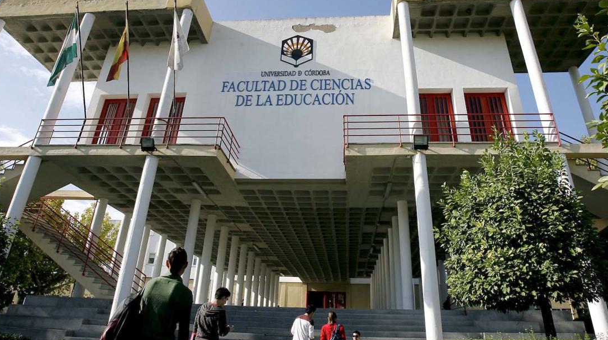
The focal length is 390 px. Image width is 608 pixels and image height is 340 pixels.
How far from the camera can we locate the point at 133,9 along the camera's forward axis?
1502cm

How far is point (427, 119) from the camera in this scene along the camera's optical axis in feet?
48.0

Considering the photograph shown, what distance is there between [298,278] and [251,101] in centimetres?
2931

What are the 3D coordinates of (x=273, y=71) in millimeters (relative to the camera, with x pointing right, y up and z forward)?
(-1236, 4009, 15940)

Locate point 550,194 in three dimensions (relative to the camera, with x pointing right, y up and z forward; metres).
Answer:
(4.96, -0.49, 7.74)

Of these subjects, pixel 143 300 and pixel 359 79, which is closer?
pixel 143 300

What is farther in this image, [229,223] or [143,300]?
[229,223]

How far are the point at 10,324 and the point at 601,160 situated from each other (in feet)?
66.4

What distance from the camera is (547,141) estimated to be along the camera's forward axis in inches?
466

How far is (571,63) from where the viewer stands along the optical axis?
16.6 meters

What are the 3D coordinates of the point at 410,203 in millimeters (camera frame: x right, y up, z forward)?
(4386, -1366, 15972)

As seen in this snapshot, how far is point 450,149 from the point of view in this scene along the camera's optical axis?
11.5 m

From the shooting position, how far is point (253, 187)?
48.7 ft

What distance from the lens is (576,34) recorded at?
15045 millimetres

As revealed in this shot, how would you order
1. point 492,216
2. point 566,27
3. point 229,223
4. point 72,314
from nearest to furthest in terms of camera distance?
point 492,216, point 72,314, point 566,27, point 229,223

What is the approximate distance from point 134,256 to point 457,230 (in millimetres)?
8851

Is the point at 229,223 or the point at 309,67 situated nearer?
the point at 309,67

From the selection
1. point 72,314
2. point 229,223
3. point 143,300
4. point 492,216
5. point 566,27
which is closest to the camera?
point 143,300

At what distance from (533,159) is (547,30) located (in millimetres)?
9766

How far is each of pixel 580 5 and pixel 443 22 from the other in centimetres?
473

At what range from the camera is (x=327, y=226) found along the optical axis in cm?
1983

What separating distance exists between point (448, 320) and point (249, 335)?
226 inches

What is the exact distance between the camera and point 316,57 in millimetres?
16011
